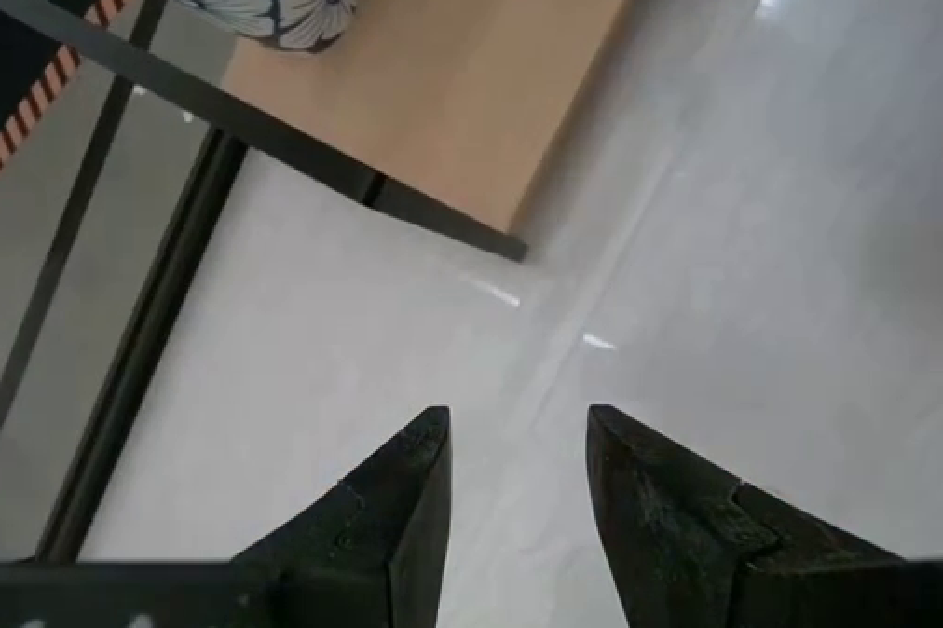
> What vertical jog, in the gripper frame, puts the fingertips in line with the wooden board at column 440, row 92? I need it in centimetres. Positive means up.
6.2
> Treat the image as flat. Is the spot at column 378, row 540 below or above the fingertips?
below
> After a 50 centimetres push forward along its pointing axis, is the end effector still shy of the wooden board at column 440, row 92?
no
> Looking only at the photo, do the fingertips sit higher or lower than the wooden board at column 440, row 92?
lower
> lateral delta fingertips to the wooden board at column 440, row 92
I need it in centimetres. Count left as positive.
2.7
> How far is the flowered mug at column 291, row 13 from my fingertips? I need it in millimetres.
257
